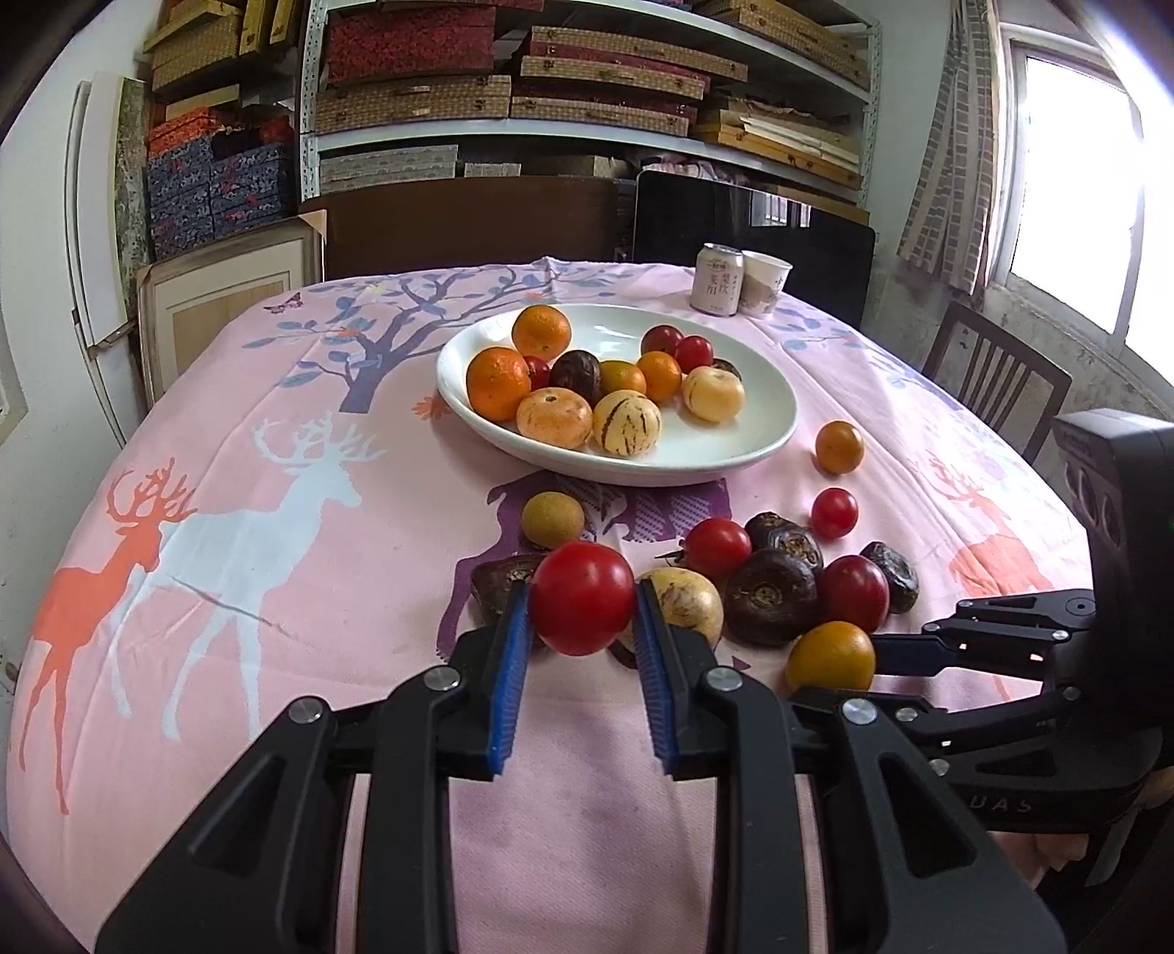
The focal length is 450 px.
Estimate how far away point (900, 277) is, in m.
1.24
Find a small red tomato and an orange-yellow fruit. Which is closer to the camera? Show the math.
Small red tomato: pixel (585, 588), depth ≈ 11.0 cm
Orange-yellow fruit: pixel (495, 376), depth ≈ 25.4 cm
Depths: 11.0 < 25.4
Closer: small red tomato
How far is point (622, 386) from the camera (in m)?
0.28
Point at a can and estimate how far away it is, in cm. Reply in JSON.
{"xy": [719, 273], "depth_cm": 50.9}
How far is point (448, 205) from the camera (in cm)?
101.1
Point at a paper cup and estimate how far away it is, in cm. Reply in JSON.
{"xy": [768, 273], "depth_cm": 51.0}
